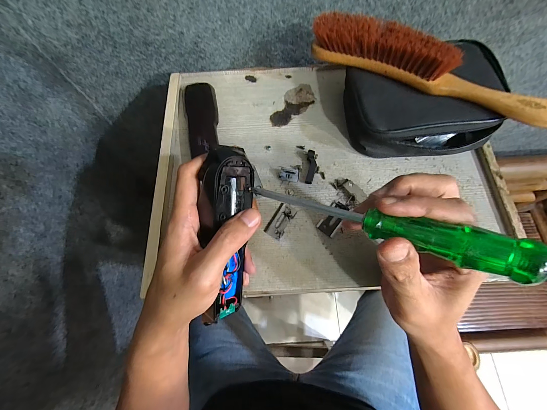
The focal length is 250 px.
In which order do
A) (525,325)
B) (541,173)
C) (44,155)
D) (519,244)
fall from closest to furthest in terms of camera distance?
1. (519,244)
2. (44,155)
3. (541,173)
4. (525,325)

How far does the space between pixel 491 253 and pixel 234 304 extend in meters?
0.202

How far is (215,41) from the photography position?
34.7 centimetres

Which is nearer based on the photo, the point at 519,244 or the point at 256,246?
the point at 519,244

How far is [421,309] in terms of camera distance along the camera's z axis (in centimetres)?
17.1

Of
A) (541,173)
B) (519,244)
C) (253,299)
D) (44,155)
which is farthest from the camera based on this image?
(253,299)

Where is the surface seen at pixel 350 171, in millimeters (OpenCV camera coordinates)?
(94, -41, 300)

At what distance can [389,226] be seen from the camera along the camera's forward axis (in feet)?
0.535

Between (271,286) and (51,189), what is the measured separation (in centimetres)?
41.5

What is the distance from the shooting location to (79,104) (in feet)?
1.447

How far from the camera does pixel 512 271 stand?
0.438 feet

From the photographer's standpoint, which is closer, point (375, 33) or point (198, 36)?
point (375, 33)

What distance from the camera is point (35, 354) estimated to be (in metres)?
0.363

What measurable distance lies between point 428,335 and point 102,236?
58.6cm

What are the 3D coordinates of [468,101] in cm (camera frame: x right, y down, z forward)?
(20.3, -10.8, 25.7)

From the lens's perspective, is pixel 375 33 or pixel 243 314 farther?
pixel 243 314

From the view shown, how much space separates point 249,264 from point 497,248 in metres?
0.182

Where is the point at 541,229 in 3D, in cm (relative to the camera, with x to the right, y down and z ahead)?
(91.4, 8.3, 84.3)

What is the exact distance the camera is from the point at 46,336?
38.1cm

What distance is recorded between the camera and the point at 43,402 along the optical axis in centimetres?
36.8

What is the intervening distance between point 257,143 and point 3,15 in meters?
0.345

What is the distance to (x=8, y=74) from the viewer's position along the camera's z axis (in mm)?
353

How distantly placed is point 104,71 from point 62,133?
14.9cm
